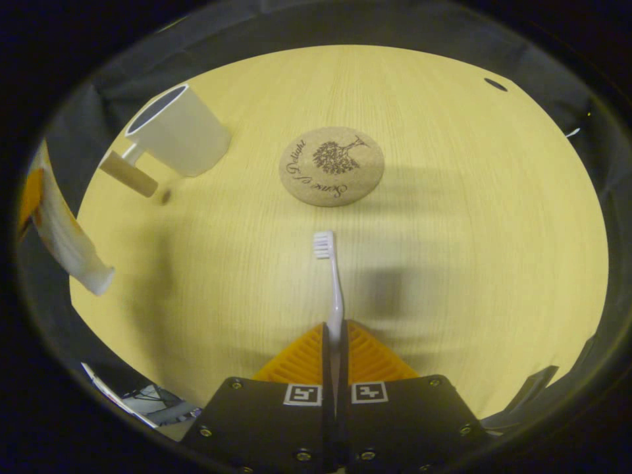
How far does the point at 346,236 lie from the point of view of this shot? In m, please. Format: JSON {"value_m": 0.169}
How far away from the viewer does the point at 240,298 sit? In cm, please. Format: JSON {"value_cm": 17.1}
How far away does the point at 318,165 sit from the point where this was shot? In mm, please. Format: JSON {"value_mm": 186}
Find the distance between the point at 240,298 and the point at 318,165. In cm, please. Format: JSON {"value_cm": 15.3}
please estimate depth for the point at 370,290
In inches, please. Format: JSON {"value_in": 6.1}
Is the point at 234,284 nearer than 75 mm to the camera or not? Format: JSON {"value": false}
